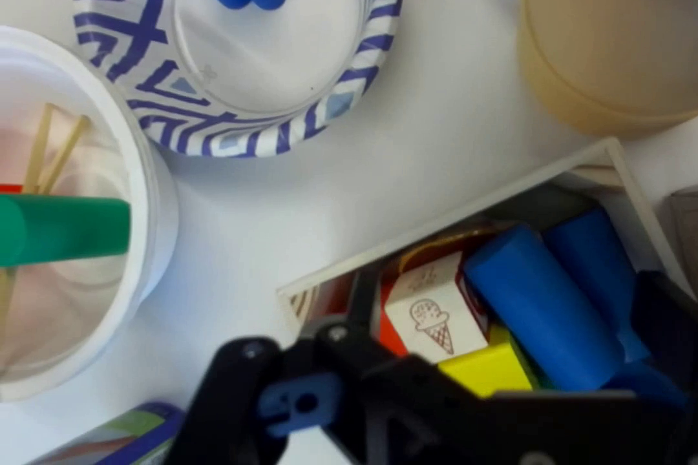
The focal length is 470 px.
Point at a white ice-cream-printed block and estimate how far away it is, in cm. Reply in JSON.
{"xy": [437, 318], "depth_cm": 16.6}
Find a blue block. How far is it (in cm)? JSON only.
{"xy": [515, 273], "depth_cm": 16.3}
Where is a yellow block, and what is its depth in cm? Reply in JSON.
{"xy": [489, 370], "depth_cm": 16.7}
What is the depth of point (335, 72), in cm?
23.0
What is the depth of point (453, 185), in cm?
22.4
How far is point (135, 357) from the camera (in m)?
0.252
